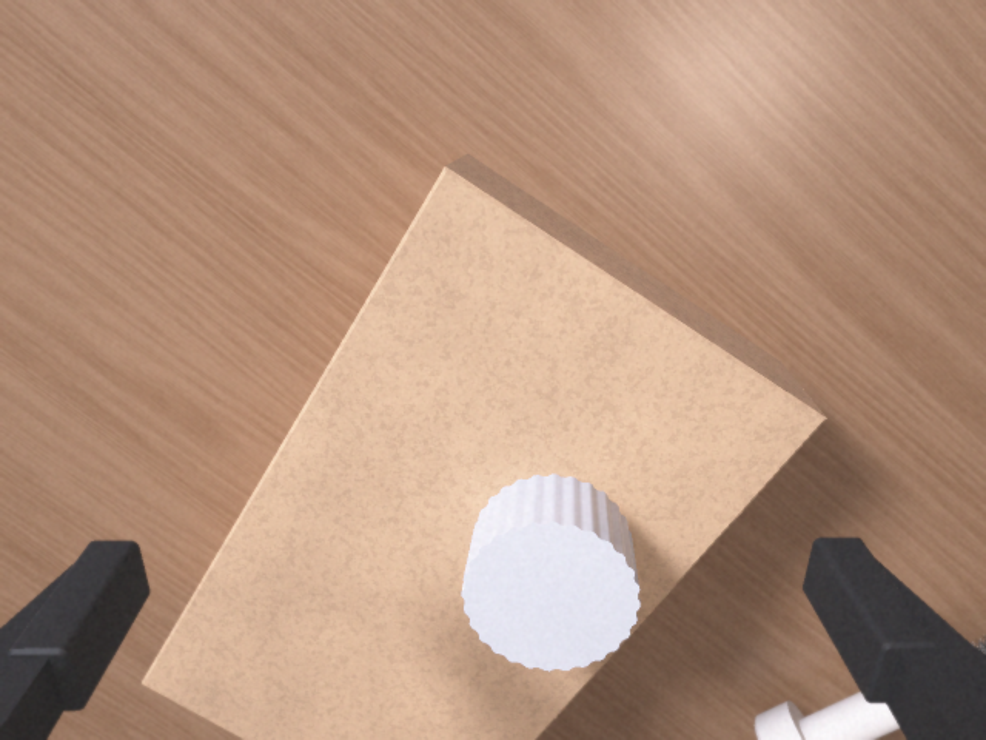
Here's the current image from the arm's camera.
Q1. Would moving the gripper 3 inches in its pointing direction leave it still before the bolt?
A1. No.

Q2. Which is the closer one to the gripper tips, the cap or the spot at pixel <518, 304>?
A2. cap

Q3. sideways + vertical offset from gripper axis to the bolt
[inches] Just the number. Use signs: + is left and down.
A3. -3.8, 3.8

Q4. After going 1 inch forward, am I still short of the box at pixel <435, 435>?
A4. Yes.

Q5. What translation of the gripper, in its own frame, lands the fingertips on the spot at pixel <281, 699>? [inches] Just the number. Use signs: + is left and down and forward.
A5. 2.0, 3.1, 1.7

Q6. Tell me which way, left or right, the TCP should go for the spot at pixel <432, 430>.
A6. left

